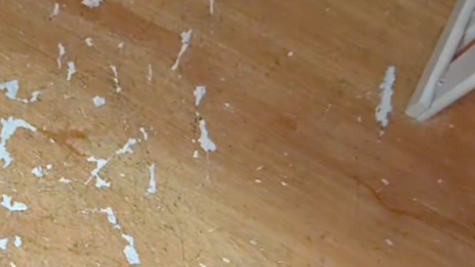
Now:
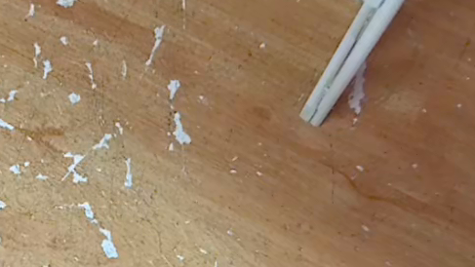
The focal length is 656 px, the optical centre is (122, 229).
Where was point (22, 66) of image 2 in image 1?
[46, 67]
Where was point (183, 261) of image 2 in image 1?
out of view
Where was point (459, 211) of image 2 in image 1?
out of view
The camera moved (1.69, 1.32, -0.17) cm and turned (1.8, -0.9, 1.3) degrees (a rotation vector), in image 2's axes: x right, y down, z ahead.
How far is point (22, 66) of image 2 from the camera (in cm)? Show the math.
In image 1: (46, 67)
Lens distortion: small, but non-square pixels can throw off triangulation
Estimated depth ≈ 34.7 cm
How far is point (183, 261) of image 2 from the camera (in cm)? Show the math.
In image 1: out of view, so can't triangulate
Estimated depth ≈ 32.4 cm
